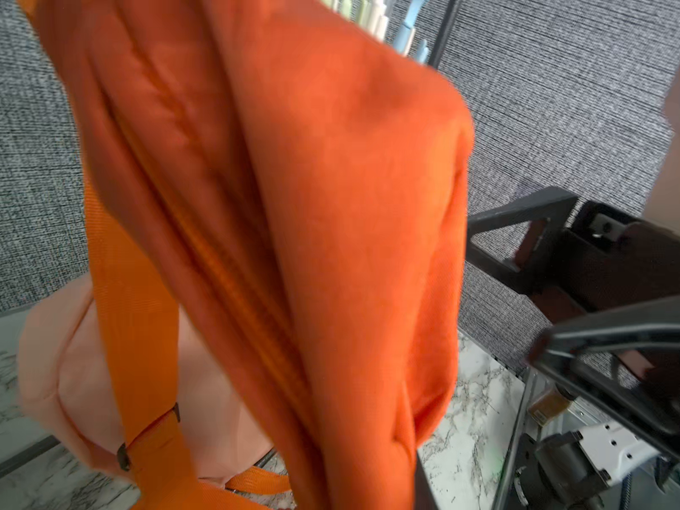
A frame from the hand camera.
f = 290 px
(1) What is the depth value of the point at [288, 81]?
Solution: 5.1 cm
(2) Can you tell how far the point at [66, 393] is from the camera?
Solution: 20.5 cm
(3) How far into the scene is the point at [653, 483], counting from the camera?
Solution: 50.7 cm
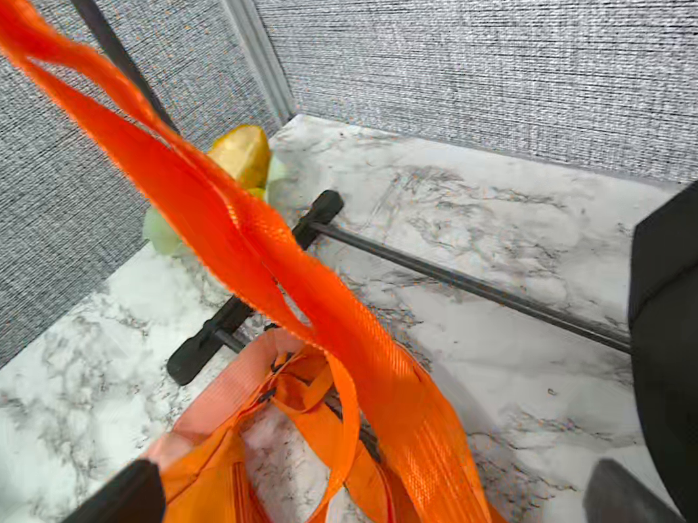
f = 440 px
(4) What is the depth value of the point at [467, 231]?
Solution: 56.1 cm
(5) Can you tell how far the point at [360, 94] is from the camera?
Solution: 79.0 cm
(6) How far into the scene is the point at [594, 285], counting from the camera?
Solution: 45.0 cm
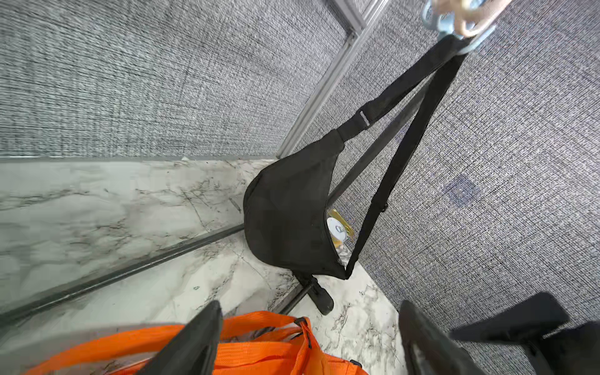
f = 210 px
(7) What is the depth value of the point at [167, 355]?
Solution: 6.3 cm
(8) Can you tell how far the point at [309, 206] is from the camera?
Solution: 28.2 cm
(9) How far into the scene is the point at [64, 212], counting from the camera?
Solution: 29.6 cm
